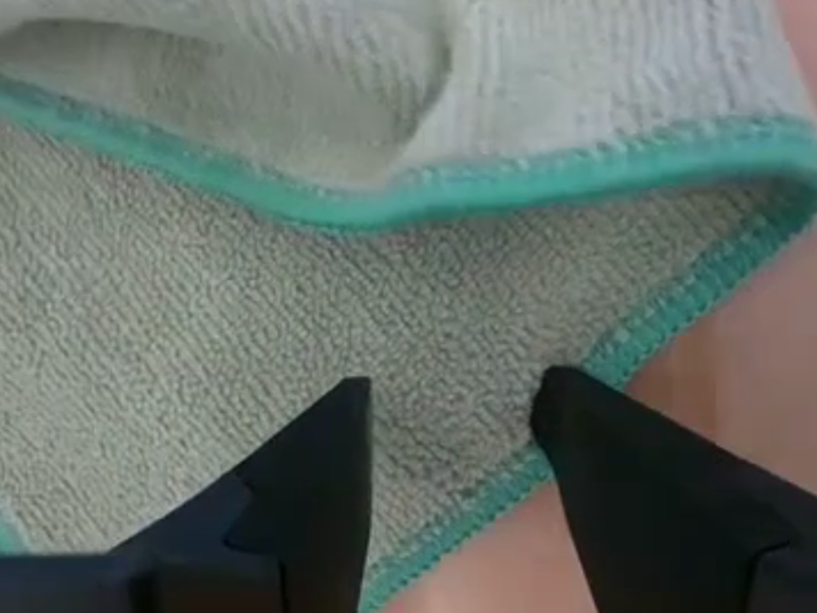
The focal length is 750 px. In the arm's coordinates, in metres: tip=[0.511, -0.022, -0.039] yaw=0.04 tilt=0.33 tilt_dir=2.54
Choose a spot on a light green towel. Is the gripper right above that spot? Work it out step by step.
Light green towel: pixel (340, 295)
Spot straight below the gripper: (468, 395)
Gap right in the image ≈ -0.020 m
Gap up in the image ≈ 0.016 m
Image right, in the arm's axes = (cos(yaw), sin(yaw)) = (cos(0.04), sin(0.04)) = (0.999, 0.040)
Image up, in the arm's axes = (-sin(yaw), cos(yaw)) = (-0.040, 0.999)
Move = gap right × image right + gap up × image up = -0.020 × (0.999, 0.040) + 0.016 × (-0.040, 0.999) = (-0.021, 0.015) m
Target = tip + move = (0.511, -0.022) + (-0.021, 0.015) = (0.490, -0.007) m
Length of the move = √((-0.021)² + 0.015²) = 0.026 m
Lined up (within 0.02 m)? 0.026 ≥ 0.02, so no
